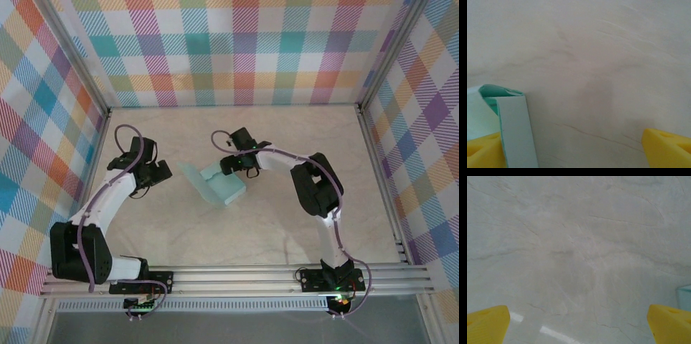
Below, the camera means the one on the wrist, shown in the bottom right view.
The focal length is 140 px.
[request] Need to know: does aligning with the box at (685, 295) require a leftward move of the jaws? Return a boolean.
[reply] false
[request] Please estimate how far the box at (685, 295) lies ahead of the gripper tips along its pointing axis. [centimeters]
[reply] 10.5
